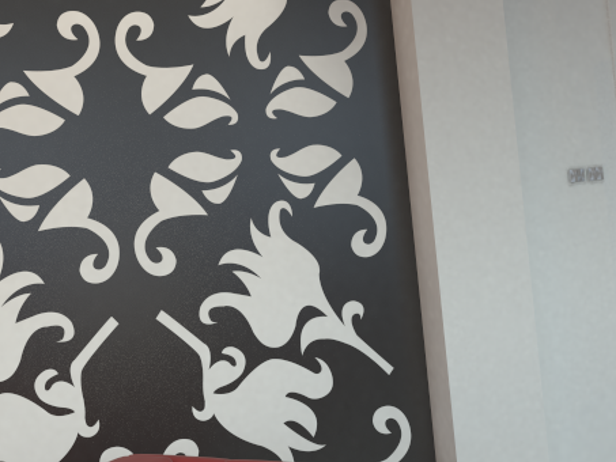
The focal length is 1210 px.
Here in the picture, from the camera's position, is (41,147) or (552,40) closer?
(41,147)

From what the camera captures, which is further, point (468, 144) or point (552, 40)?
point (552, 40)

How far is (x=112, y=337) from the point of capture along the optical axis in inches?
181

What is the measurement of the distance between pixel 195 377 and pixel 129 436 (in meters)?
0.34

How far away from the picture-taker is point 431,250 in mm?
4862

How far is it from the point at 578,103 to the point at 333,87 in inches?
43.8

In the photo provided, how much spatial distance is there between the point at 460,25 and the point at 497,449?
1.70m

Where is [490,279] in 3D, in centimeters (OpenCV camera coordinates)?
(72, 19, 490)

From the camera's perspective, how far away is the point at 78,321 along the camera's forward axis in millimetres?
4559

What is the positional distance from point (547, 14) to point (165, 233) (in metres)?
1.92

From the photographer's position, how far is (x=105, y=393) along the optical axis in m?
4.59

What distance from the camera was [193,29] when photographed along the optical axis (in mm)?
4736

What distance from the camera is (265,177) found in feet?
15.8

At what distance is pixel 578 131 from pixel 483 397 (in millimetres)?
1249

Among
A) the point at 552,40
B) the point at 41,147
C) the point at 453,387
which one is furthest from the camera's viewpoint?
the point at 552,40

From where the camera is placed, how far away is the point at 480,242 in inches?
193

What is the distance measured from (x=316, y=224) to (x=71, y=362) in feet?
3.67

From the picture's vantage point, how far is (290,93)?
15.9 ft

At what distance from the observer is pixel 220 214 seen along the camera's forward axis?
475 centimetres

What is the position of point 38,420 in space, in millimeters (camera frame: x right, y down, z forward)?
(-1017, 717, 4503)

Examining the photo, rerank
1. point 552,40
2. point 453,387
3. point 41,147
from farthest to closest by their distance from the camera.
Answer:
1. point 552,40
2. point 453,387
3. point 41,147

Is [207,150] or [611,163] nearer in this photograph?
[207,150]

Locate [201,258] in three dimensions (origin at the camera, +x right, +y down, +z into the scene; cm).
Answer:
(-42, 11, 472)
